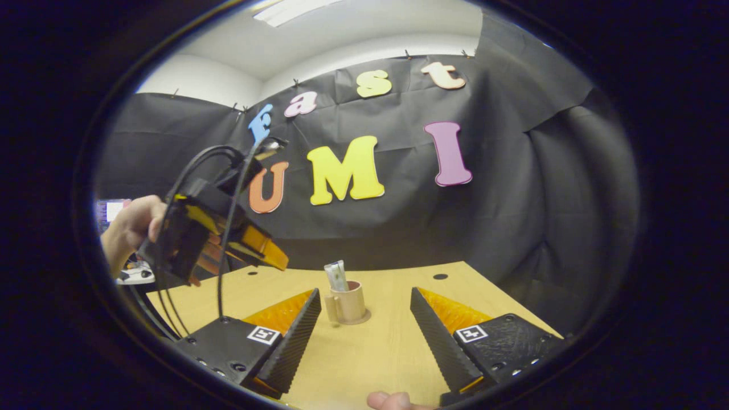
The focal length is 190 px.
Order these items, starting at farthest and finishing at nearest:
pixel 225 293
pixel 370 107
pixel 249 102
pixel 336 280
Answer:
pixel 249 102 > pixel 370 107 > pixel 225 293 > pixel 336 280

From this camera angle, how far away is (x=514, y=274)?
53.8cm

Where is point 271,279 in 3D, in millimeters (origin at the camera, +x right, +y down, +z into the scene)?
(-401, 332, 643)

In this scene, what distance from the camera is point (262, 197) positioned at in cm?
93.5

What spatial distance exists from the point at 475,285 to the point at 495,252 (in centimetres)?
27.3

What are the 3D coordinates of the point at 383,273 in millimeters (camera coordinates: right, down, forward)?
(66, 275, 667)

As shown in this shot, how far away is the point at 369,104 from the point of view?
782 mm

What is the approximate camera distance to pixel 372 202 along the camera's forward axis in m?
0.73

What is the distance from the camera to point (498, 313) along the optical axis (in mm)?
244

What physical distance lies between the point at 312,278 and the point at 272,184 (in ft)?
2.02

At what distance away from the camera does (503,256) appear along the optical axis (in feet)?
1.85

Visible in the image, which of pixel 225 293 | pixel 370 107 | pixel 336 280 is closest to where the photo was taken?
pixel 336 280

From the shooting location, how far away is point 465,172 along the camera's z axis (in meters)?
0.61

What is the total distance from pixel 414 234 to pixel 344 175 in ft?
1.33

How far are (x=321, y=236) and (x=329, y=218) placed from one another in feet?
0.33

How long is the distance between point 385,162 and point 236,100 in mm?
1676

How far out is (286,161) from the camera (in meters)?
0.90

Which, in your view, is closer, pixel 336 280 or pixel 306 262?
pixel 336 280

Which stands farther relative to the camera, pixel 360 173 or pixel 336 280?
pixel 360 173

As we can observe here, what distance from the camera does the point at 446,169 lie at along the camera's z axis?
63.1cm

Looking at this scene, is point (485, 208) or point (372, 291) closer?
point (372, 291)

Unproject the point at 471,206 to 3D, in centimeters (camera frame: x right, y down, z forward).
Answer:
(39.9, -1.7, 61.5)

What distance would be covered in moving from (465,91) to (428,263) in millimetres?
931
